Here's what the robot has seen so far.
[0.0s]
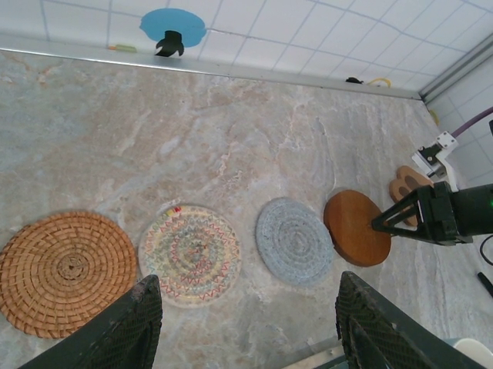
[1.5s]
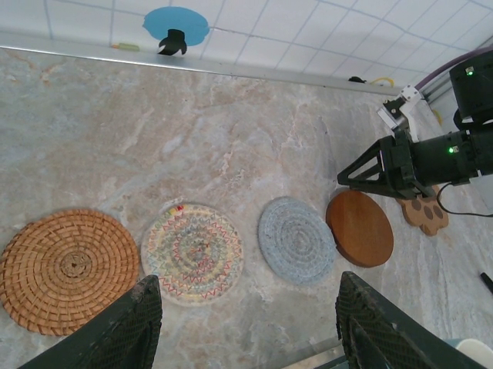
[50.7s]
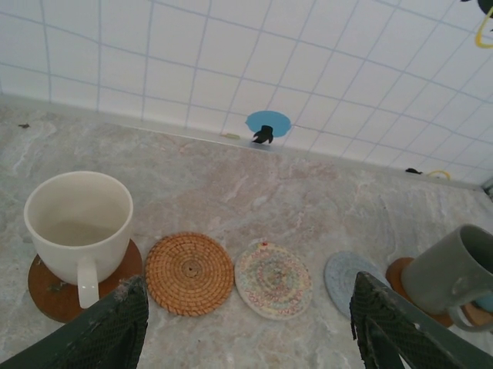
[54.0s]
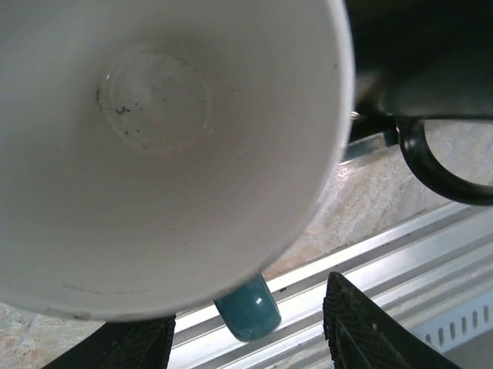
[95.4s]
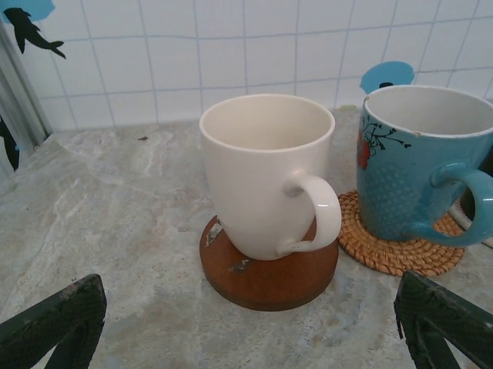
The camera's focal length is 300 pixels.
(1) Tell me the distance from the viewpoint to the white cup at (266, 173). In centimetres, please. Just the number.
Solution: 15.9
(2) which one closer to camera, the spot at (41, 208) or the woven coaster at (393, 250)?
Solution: woven coaster at (393, 250)
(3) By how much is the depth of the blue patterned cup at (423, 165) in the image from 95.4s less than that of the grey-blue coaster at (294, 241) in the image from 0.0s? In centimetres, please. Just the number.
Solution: 18.6
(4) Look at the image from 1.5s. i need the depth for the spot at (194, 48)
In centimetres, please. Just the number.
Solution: 45.7
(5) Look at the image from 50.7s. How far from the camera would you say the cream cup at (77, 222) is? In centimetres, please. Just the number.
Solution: 30.6
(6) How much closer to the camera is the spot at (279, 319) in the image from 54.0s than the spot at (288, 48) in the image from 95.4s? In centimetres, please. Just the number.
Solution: 36.3
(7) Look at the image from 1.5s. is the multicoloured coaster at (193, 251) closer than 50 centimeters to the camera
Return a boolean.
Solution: true
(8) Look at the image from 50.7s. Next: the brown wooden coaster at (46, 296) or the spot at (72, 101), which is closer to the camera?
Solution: brown wooden coaster at (46, 296)
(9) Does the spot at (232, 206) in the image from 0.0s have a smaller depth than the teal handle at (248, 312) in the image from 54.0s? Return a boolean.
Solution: false
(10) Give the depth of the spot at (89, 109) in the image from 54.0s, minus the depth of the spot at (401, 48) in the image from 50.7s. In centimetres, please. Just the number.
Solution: -36.8
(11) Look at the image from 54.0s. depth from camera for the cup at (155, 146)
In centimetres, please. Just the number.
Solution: 14.3
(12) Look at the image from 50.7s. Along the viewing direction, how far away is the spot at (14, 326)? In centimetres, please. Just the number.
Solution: 27.8
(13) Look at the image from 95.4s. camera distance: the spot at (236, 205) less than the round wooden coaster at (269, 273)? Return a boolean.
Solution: true
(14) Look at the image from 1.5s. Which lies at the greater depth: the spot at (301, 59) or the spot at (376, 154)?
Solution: spot at (301, 59)
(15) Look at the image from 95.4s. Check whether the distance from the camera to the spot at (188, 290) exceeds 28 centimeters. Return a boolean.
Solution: false
